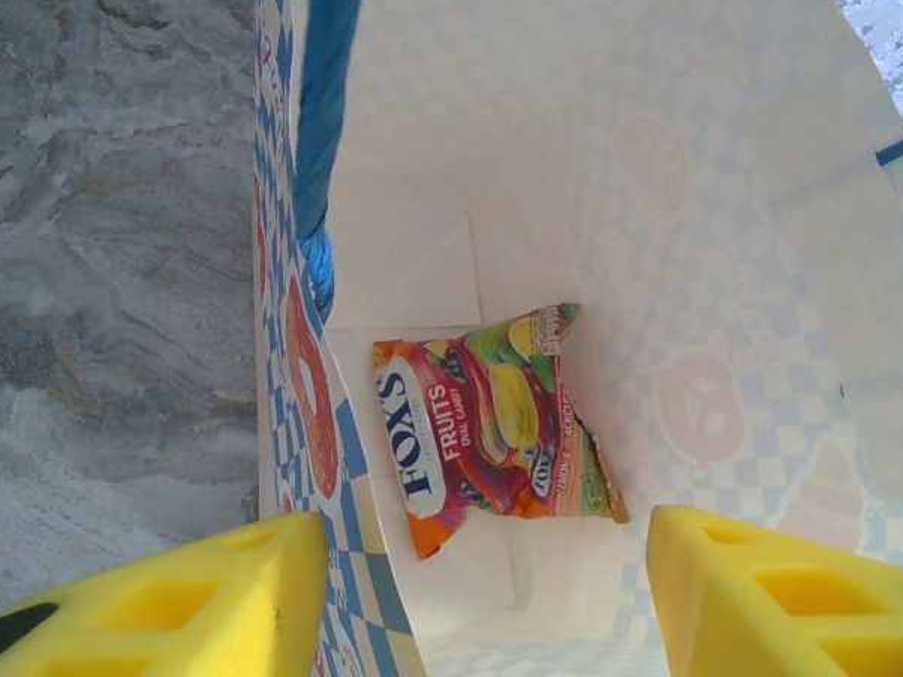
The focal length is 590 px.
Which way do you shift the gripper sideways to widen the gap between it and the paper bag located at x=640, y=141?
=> left
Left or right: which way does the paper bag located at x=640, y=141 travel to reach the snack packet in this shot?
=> left
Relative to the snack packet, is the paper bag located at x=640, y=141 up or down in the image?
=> up
